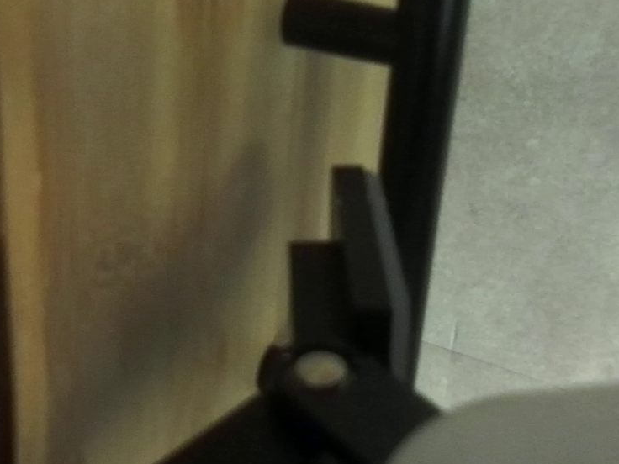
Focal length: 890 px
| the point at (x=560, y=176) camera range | 24.1 centimeters. |
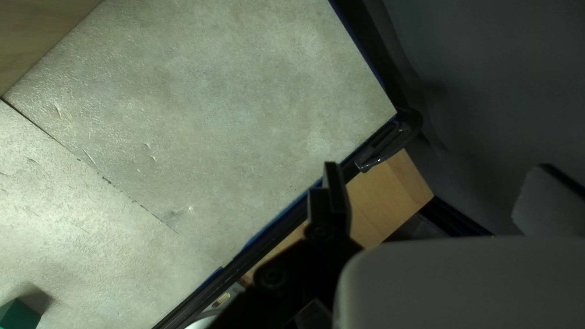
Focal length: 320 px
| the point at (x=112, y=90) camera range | 32.0 centimeters. |
